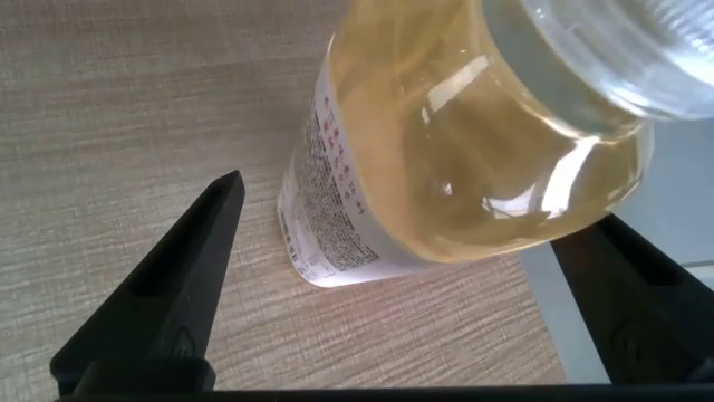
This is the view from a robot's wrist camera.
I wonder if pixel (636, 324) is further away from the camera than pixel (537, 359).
No
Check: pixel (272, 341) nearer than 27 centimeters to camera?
Yes
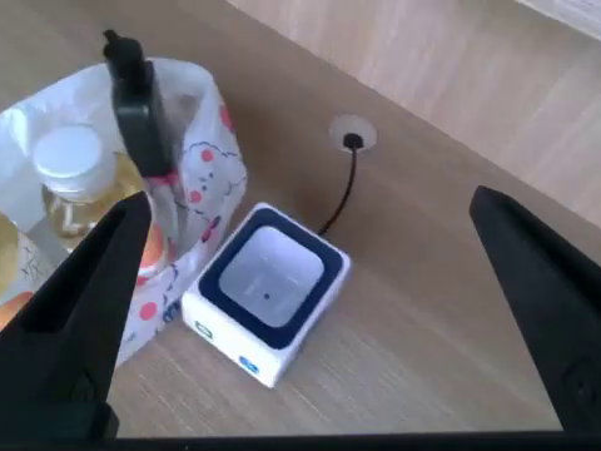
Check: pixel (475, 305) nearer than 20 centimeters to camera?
No
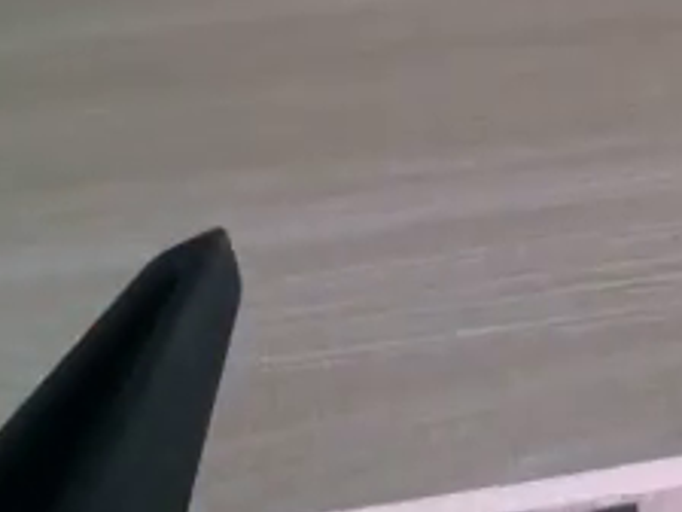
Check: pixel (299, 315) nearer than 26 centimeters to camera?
No
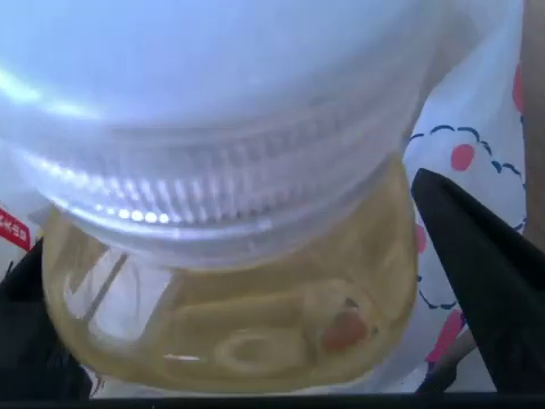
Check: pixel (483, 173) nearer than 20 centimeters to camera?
Yes
